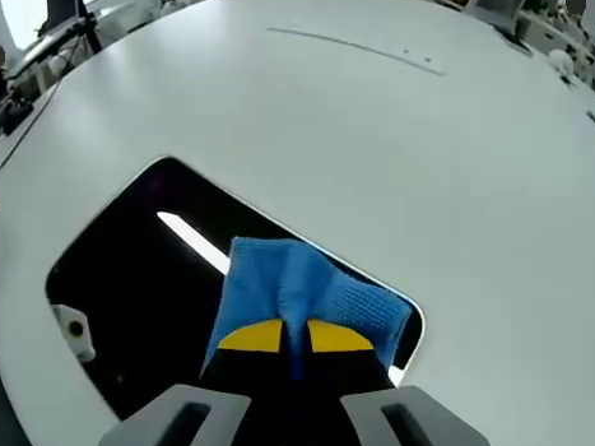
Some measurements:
Give the pixel coordinates of the cloth.
Answer: (297, 287)
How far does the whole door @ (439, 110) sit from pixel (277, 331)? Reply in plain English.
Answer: I can't see the whole door here.
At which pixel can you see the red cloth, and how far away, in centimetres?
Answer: This photo doesn't show any red cloth.
